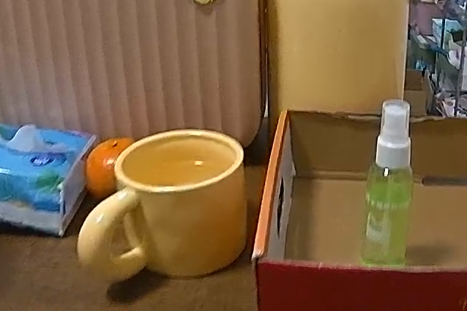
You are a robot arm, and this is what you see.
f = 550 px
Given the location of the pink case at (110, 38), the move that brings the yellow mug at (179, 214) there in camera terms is 88 millimeters to the left, 156 millimeters up and 102 millimeters forward.
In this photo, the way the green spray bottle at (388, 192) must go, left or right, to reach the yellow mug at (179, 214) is left.
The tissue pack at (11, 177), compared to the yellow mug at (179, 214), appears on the left side in the image.
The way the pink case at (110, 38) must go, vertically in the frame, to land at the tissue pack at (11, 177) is down.
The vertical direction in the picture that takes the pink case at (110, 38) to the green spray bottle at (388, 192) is down.
